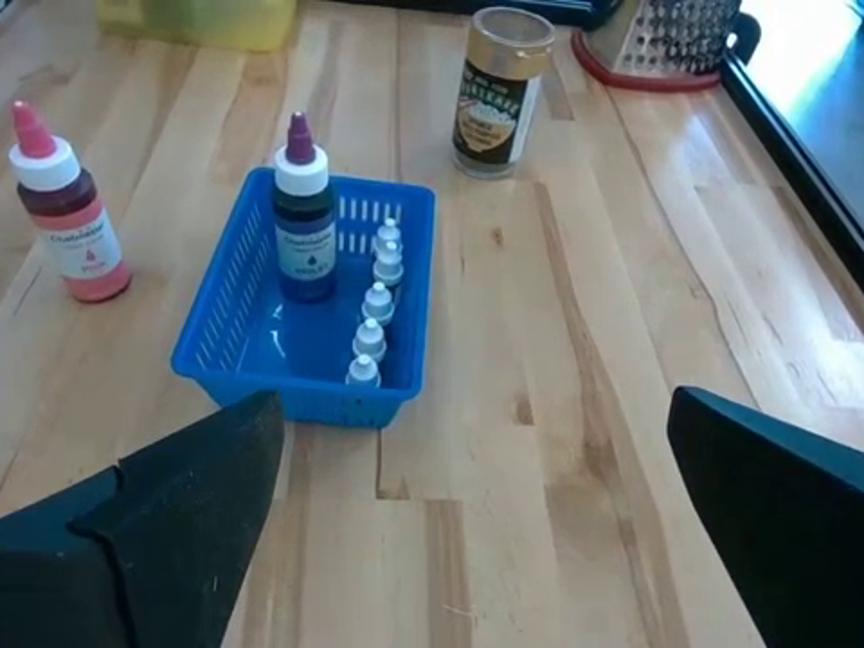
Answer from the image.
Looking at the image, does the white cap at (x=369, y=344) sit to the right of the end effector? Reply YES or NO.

NO

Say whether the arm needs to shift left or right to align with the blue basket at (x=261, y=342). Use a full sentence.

To line up with the blue basket at (x=261, y=342), the gripper must shift left.

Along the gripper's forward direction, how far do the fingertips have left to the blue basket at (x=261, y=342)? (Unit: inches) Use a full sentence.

Along where the gripper points, the separation between its tips and the blue basket at (x=261, y=342) is 8.7 inches.

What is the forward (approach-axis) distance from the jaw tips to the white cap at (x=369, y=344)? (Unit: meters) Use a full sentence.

The forward distance from the fingertips along the gripper's axis to the white cap at (x=369, y=344) is 0.180 meters.

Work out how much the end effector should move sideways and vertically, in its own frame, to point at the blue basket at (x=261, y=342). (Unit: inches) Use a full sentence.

To line the gripper up with the blue basket at (x=261, y=342) in its own frame, it should move 4.4 inches left and 3.0 inches down.

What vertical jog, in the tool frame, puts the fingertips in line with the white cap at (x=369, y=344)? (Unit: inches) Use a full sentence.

The gripper's vertical error to the white cap at (x=369, y=344), expressed in its own frame, is 2.3 inches down.

